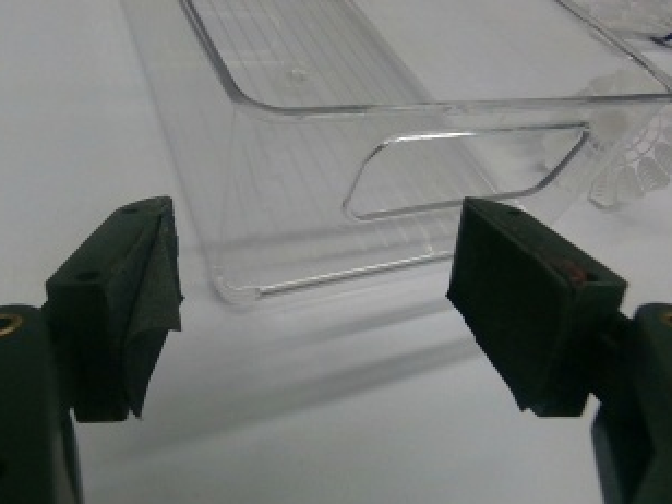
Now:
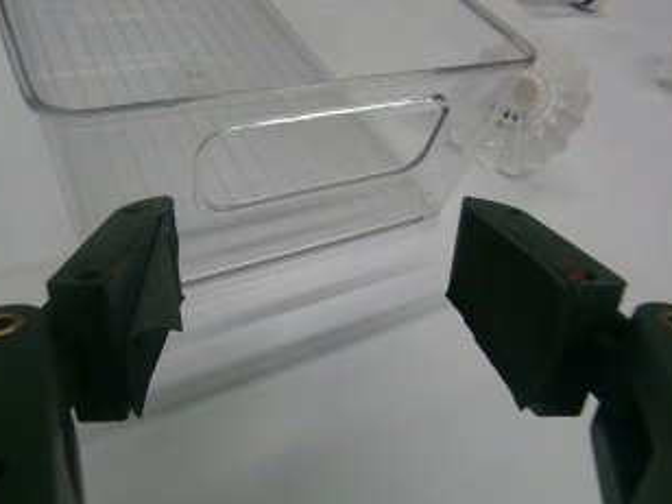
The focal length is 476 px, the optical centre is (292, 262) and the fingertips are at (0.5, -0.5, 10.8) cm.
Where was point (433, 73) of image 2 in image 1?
[585, 101]
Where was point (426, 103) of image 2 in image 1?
[567, 130]
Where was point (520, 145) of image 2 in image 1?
[612, 176]
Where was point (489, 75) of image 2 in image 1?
[635, 107]
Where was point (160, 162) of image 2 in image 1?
[328, 167]
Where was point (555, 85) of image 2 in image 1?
[656, 120]
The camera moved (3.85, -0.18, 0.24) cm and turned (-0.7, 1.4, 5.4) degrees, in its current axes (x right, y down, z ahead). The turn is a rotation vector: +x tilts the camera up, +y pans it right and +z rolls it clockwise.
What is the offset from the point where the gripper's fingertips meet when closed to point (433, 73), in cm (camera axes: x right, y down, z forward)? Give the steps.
In image 1: (585, 101)
Lens distortion: small
Corrected for the turn = (585, 101) rotated by (0.7, -1.4, -5.4) degrees = (554, 71)
Disparity in x = 554 − 433 = 121 px
Pixels from centre = 554 − 292 = 262 px
Depth = (focal length × move right − pixels from centre × move ahead) / disparity = (476 × 3.85 − 262 × 0.24) / 121 = (1832.6 − 62.88) / 121 = 1769.72 / 121 = 14.6 cm
Right of the camera = (x − centre x) × depth / focal length = (433 − 292) × 14.6 / 476 = 4.3 cm
Down from the camera = (y − centre y) × depth / focal length = (73 − 262) × 14.6 / 476 = -5.8 cm
From the fingertips = (right, down, depth) − fingertips = (4.3, -5.8, 14.6) − (0.5, -0.5, 10.8) = (3.8, -5.3, 3.8) cm
Between the fingers? no
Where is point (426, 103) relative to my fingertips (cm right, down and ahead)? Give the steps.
In image 1: (567, 130)
Lens distortion: small
Corrected for the turn = (567, 130) rotated by (0.7, -1.4, -5.4) degrees = (539, 101)
Disparity in x = 539 − 426 = 113 px
Pixels from centre = 539 − 292 = 247 px
Depth = (focal length × move right − pixels from centre × move ahead) / disparity = (476 × 3.85 − 247 × 0.24) / 113 = (1832.6 − 59.28) / 113 = 1773.32 / 113 = 15.7 cm
Right of the camera = (x − centre x) × depth / focal length = (426 − 292) × 15.7 / 476 = 4.4 cm
Down from the camera = (y − centre y) × depth / focal length = (103 − 262) × 15.7 / 476 = -5.2 cm
From the fingertips = (right, down, depth) − fingertips = (4.4, -5.2, 15.7) − (0.5, -0.5, 10.8) = (3.9, -4.7, 4.9) cm
Between the fingers? no
